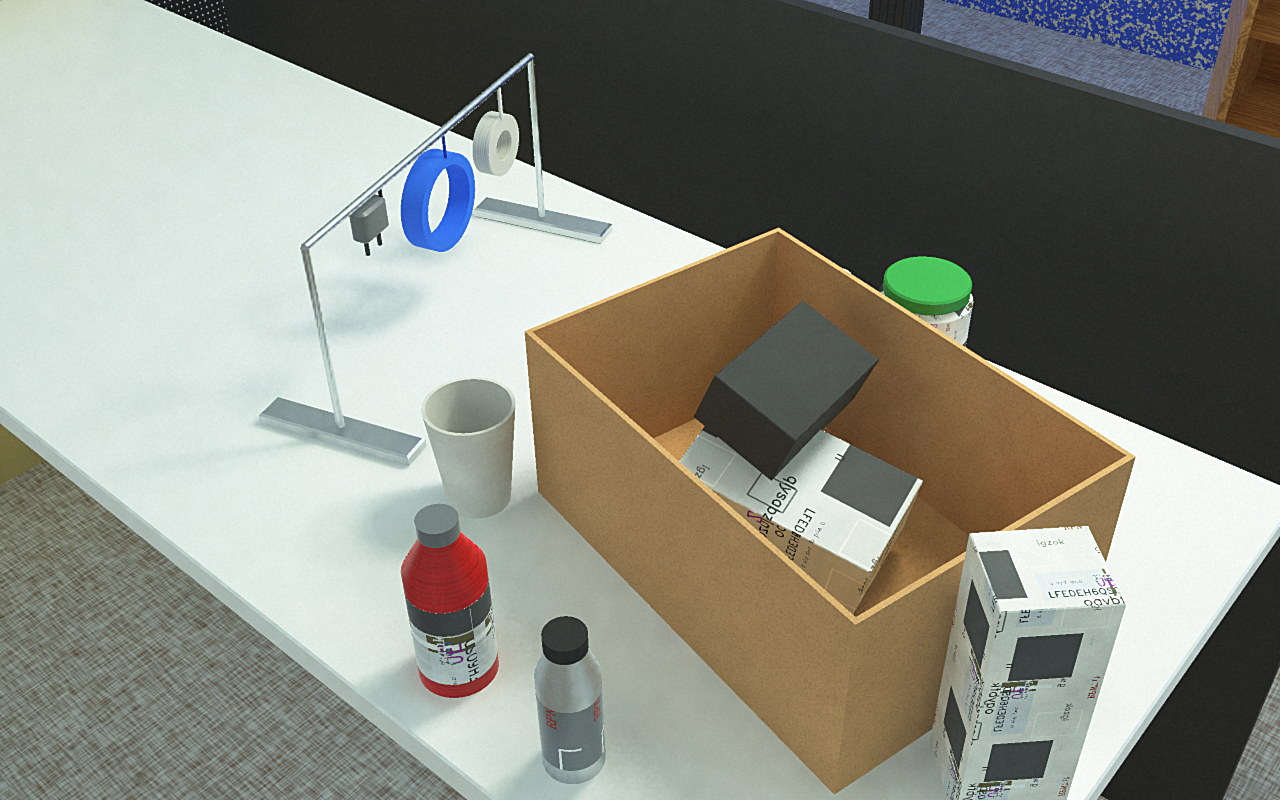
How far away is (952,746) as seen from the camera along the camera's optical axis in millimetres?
877

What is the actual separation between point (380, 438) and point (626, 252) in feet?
1.286

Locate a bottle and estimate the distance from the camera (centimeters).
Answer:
(569, 703), 86.0 centimeters

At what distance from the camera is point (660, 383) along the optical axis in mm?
1164

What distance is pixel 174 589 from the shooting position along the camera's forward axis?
7.180 feet

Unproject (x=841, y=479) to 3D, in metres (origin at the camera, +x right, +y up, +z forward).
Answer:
(0.154, -0.061, 1.015)

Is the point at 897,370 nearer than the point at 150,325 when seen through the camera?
Yes

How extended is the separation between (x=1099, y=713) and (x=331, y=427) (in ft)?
2.257

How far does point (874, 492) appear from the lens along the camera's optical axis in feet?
3.311

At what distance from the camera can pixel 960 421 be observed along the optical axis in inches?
41.22

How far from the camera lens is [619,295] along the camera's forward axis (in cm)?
108.0

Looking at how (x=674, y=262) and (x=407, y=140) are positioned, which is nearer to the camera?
(x=674, y=262)

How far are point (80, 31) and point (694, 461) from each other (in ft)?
4.612

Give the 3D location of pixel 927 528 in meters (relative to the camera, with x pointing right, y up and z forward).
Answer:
(0.238, -0.106, 1.100)

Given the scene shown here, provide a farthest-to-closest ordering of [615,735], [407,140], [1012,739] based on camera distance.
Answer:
1. [407,140]
2. [615,735]
3. [1012,739]

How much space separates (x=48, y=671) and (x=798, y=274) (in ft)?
4.872

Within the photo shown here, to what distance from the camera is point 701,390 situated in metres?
1.202

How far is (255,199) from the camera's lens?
61.21 inches
